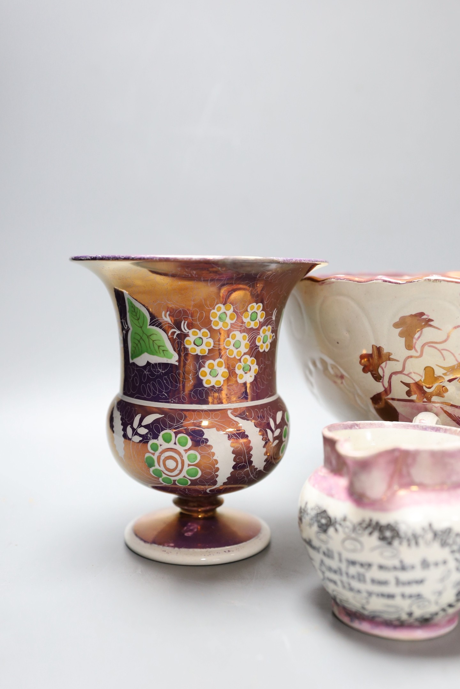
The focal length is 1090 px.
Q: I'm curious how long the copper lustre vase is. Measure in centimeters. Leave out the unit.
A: 17.1
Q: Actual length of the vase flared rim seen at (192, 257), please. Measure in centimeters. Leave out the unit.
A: 13.4
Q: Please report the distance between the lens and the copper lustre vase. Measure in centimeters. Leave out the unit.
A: 60.3
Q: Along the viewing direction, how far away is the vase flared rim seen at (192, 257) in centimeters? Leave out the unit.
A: 56.5
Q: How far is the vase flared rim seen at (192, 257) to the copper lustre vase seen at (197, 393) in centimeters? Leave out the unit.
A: 8.1
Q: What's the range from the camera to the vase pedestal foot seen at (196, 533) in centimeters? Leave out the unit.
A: 64.9
